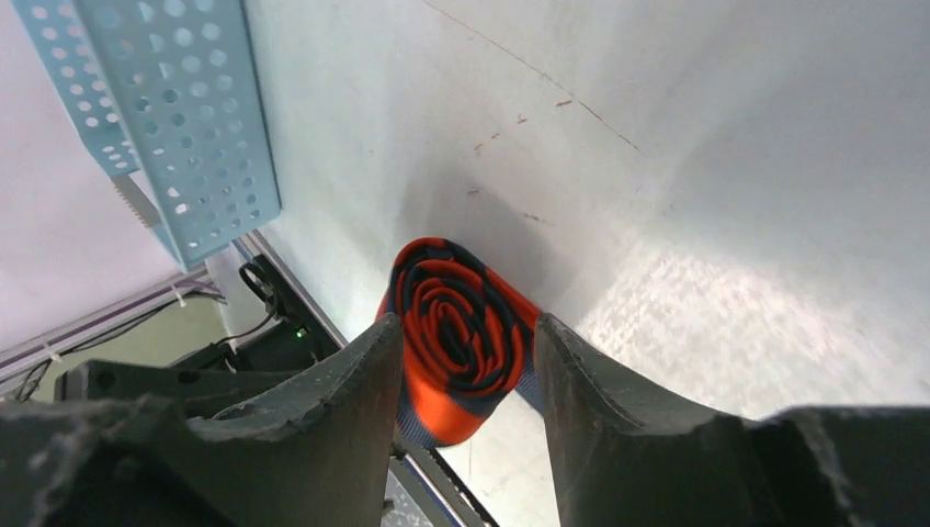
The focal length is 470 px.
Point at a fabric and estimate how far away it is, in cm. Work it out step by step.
Location: (466, 313)
Opposite edges: (445, 239), (479, 426)
Size in the image = √((479 − 445)² + (426 − 239)²) = 190 px
Real size ≈ 8.5 cm
Distance = focal length × real size / size in the image = 470 × 8.5 / 190 = 21.0 cm
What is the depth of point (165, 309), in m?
0.714
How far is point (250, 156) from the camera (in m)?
0.328
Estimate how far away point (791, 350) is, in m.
0.135
